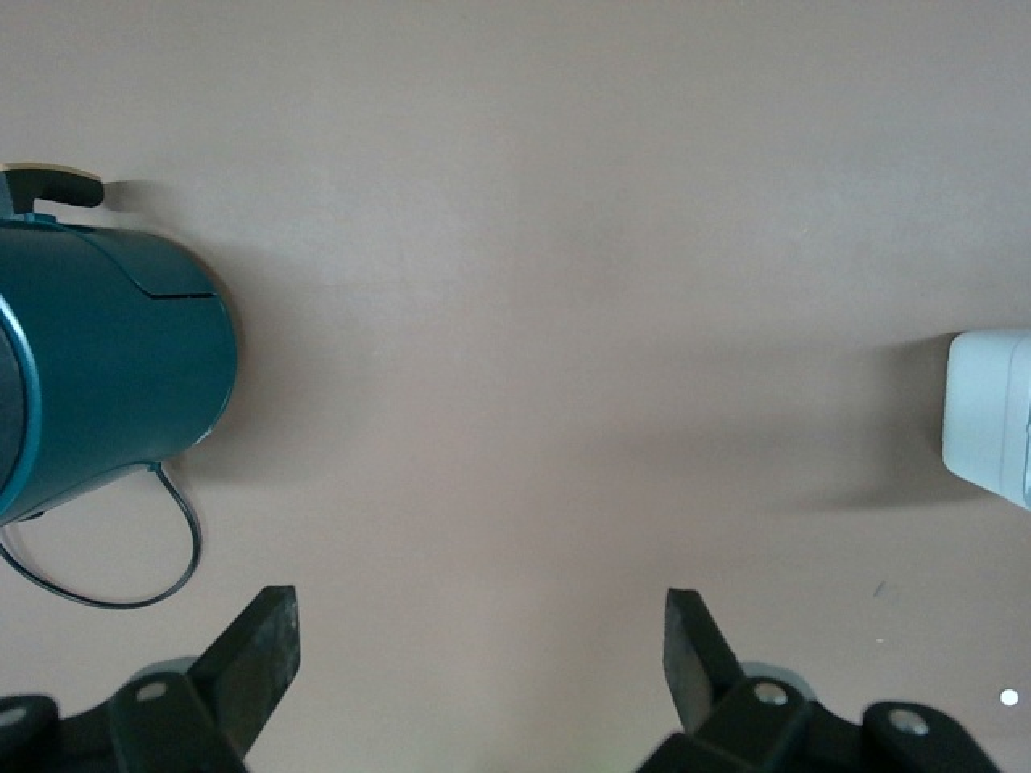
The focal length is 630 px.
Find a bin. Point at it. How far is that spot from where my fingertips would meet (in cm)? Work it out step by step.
Where the fingertips would meet: at (481, 629), depth ≈ 16.4 cm
Bin: at (993, 417), depth ≈ 53.0 cm
Forward = object depth - fingertip depth = 53.0 - 16.4 = 36.6 cm
Right of the fingertips ≈ 41.5 cm
Down from the fingertips ≈ -4.1 cm
Total distance = √(forward² + right² + down²) = √(36.6² + 41.5² + (-4.1)²) = 55.5 cm
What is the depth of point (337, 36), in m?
0.573
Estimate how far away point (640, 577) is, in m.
0.653
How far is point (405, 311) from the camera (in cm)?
61.4
